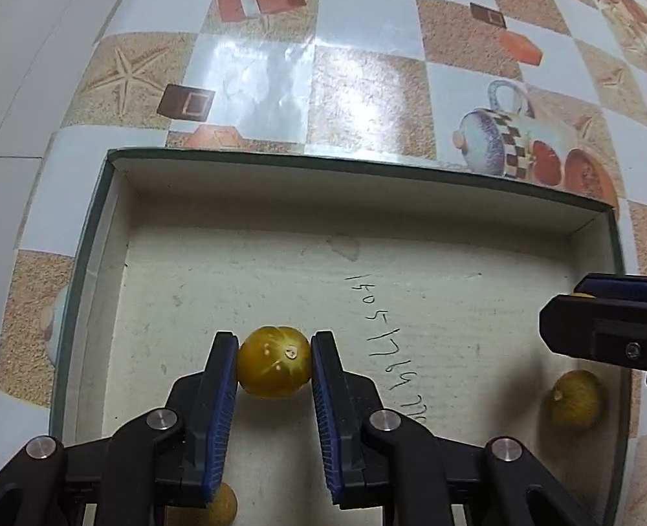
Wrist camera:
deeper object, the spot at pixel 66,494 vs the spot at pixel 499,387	the spot at pixel 499,387
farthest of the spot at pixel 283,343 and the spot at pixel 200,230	the spot at pixel 200,230
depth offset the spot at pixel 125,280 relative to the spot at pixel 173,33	-3.7 cm
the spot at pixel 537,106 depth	19.4 cm
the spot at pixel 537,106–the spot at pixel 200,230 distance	19.4 cm
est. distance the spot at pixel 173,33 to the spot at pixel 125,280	13.9 cm
